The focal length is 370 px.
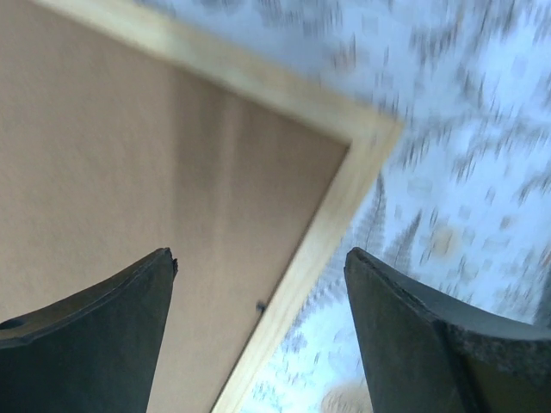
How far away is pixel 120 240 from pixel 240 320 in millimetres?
83

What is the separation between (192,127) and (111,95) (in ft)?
0.143

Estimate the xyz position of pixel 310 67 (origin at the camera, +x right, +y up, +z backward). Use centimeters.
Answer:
(1.5, 6.0, -16.2)

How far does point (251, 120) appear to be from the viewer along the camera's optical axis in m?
0.174

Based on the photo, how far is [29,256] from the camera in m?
0.223

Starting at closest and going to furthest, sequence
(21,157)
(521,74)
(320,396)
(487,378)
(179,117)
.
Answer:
(487,378) → (521,74) → (179,117) → (21,157) → (320,396)

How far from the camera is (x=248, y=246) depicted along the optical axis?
198 mm

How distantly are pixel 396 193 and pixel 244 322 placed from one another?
0.367 ft

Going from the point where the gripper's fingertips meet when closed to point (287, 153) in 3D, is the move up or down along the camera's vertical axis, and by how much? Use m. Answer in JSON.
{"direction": "up", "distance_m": 0.045}

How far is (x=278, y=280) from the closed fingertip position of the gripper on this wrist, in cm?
5.8

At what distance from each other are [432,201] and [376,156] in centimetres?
3.4

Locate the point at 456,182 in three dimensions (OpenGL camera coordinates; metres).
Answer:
(0.081, 0.011, -0.171)

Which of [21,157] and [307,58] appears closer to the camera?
[307,58]

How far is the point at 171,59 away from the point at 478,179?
0.148 m

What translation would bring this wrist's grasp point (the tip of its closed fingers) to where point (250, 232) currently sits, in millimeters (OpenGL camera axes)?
(-6, 6, -46)

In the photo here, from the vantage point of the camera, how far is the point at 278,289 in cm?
20.5

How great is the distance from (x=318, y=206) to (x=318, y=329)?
74mm

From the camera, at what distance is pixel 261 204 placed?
18.8 centimetres

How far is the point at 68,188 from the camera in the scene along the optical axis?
0.662 ft

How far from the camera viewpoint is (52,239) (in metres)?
0.216

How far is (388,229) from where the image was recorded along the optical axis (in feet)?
0.602

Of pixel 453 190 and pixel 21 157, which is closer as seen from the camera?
pixel 453 190

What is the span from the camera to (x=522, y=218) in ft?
0.564

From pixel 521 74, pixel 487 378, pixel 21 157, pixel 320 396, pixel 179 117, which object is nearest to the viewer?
pixel 487 378

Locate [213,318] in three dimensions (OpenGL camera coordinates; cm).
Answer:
(-3.7, -6.7, -21.9)

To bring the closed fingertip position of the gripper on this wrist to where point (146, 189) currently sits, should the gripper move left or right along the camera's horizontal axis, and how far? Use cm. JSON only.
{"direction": "left", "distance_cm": 6.1}

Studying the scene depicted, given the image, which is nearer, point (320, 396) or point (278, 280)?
point (278, 280)
